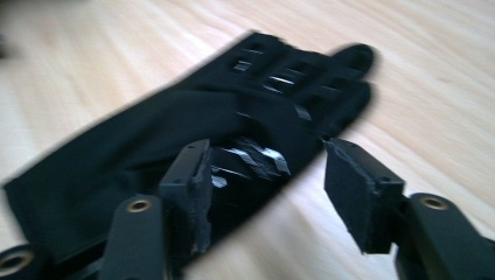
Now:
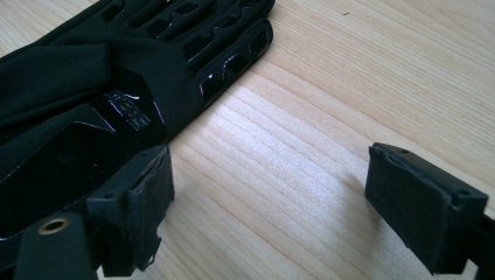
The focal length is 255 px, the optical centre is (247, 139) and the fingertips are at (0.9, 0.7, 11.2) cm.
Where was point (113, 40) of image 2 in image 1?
[239, 90]
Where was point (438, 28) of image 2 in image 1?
out of view
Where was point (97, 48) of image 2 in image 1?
[230, 97]
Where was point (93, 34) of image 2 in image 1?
[221, 82]
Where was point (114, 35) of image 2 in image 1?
[240, 86]
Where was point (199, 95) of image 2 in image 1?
[312, 148]
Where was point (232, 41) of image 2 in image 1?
[341, 102]
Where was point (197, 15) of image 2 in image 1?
[311, 74]
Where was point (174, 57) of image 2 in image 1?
[293, 112]
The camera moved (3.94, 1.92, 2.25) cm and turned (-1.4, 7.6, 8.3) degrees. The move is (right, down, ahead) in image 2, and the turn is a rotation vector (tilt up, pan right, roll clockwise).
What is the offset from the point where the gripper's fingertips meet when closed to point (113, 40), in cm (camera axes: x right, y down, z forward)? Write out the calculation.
Match in image 1: (239, 90)
Lens distortion: small
With the camera's turn undone = (239, 90) rotated by (1.4, -7.6, -8.3) degrees = (197, 87)
Parallax in x = 197 - 113 = 84 px
Pixels from centre = 197 - 247 = -50 px
Depth = (focal length * move right - pixels from centre * move ahead) / parallax = (255 * 3.94 - (-50) * 2.25) / 84 = (1004.7 - (-112.5)) / 84 = 1117.2 / 84 = 13.3 cm
Right of the camera = (x - centre x) * depth / focal length = (113 - 247) * 13.3 / 255 = -7.0 cm
Down from the camera = (y - centre y) * depth / focal length = (40 - 139) * 13.3 / 255 = -5.2 cm
Offset = (right, down, depth) - fingertips = (-7.0, -5.2, 13.3) - (0.9, 0.7, 11.2) = (-7.9, -5.9, 2.1) cm
Would the fingertips close on that exact spot? no
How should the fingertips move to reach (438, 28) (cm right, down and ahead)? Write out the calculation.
Match in image 1: out of view, so can't triangulate
Estimated depth ~ 15.5 cm
Right of the camera ~ 11.8 cm
Down from the camera ~ -6.9 cm
Offset = (right, down, depth) - fingertips = (11.8, -6.9, 15.5) - (0.9, 0.7, 11.2) = (10.9, -7.6, 4.3) cm
Would the fingertips close on that exact spot? no
